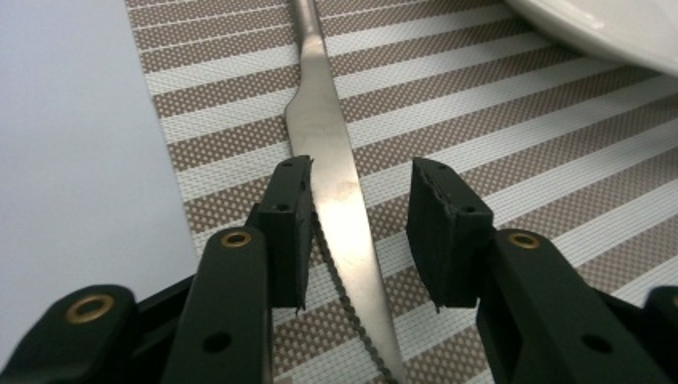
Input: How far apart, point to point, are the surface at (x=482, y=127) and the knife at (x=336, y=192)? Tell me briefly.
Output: 2.7 inches or so.
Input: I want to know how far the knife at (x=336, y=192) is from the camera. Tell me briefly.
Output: About 4.5 inches.
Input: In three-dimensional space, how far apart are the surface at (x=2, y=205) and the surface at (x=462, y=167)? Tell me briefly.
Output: Best guess: 5.8 inches.
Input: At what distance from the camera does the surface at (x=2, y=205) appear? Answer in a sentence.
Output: I'd estimate 4.0 inches.
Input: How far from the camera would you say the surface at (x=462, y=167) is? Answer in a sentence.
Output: It's roughly 5.0 inches from the lens.
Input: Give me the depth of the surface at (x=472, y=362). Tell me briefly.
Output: Roughly 3.9 inches.
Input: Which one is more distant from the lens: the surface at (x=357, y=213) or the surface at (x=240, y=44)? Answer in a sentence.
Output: My answer is the surface at (x=240, y=44).
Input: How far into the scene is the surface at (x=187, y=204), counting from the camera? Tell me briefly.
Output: 4.3 inches, roughly.
